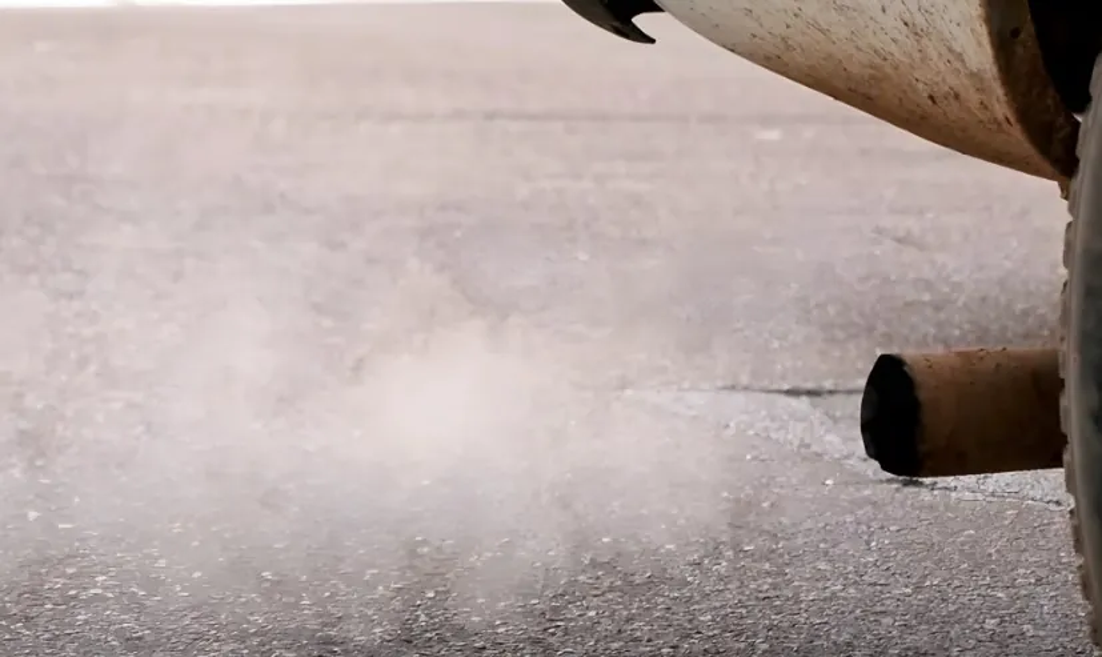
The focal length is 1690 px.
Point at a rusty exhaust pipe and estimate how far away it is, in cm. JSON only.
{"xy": [962, 413], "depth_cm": 80.2}
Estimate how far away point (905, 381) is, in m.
0.808
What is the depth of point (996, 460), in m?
0.814
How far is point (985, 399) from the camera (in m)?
0.811
